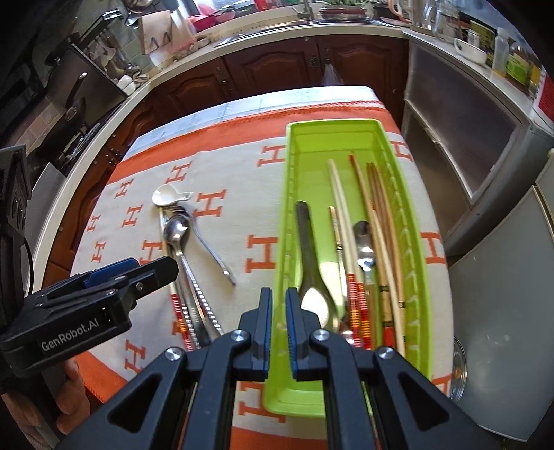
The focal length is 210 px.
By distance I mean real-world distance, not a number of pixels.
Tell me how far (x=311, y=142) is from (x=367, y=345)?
0.796ft

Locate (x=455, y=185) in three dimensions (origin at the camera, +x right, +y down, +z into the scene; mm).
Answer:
(565, -169, 480)

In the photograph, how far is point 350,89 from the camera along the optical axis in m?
0.352

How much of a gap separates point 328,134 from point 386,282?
19.2 cm

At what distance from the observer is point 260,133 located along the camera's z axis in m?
0.320

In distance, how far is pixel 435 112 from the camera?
469 mm

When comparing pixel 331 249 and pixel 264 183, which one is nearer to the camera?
pixel 331 249

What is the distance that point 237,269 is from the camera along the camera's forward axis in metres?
0.219

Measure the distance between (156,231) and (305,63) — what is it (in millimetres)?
805

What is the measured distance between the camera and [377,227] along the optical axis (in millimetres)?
188

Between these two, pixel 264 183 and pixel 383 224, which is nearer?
pixel 383 224

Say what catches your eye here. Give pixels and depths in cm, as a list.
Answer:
- black-handled spoon (306,242): 18.0 cm
- metal spoon (362,238): 18.7 cm
- green tray (411,221): 15.2 cm

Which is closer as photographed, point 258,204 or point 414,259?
point 414,259

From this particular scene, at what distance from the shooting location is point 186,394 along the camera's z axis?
0.188ft

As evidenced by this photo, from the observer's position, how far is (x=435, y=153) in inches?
22.46

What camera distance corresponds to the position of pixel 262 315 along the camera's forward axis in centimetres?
9.3

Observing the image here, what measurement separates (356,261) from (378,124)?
0.561ft

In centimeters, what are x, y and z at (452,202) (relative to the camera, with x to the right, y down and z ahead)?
(58.3, -11.9, 52.3)
